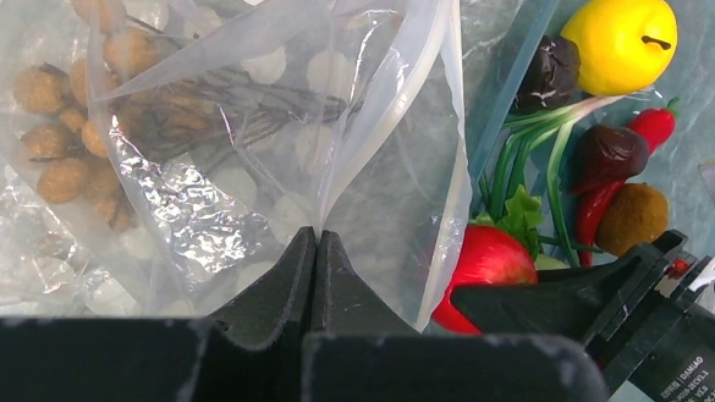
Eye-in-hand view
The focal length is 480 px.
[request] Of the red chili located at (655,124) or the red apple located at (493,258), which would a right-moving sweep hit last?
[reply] The red chili.
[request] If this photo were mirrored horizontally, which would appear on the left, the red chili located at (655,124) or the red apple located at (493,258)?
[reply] The red chili.
